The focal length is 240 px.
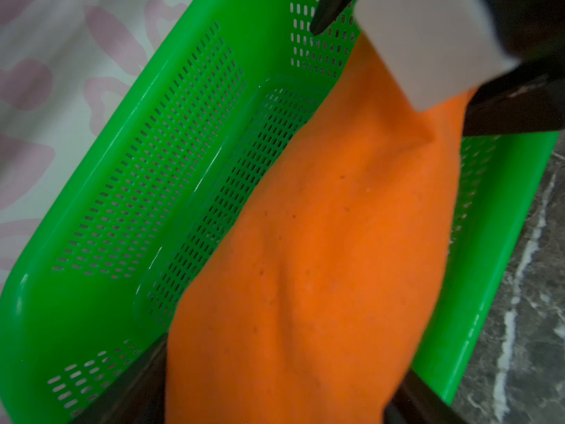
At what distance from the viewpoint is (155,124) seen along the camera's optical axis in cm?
17.6

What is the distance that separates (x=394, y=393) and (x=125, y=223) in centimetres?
20.3

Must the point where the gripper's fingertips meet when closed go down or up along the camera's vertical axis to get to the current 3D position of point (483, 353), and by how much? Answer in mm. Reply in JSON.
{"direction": "down", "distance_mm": 42}

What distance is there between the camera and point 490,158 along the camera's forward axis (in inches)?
5.08

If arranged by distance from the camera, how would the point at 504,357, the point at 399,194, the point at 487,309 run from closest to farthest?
the point at 399,194
the point at 487,309
the point at 504,357

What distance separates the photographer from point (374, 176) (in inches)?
2.51

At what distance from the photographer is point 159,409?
71mm

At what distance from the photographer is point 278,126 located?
24.1cm

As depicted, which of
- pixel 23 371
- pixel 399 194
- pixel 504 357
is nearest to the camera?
pixel 399 194

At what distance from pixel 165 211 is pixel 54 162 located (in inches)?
3.57

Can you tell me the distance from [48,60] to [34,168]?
0.249ft

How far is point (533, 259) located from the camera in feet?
0.593

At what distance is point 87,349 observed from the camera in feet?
0.551

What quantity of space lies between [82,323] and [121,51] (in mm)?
207

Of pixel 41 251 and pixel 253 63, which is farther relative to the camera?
pixel 253 63

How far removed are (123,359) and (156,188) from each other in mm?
130

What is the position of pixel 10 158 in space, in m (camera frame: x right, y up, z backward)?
(-0.200, 0.037, -0.163)

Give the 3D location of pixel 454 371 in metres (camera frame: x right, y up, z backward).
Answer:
(0.071, -0.062, -0.102)

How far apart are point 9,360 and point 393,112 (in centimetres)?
23.3

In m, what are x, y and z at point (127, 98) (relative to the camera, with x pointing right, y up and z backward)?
(-0.108, 0.074, -0.159)

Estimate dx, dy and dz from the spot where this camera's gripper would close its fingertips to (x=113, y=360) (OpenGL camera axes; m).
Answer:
(-0.125, -0.056, -0.079)

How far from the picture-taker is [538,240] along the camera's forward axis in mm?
183

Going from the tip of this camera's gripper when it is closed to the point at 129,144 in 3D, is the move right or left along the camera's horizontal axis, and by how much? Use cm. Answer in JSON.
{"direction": "left", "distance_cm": 10.5}

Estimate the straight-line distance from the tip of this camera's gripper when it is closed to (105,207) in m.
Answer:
0.155

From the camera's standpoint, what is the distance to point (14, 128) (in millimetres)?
159

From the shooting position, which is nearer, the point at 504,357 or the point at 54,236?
the point at 54,236

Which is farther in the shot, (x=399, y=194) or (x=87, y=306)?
(x=87, y=306)
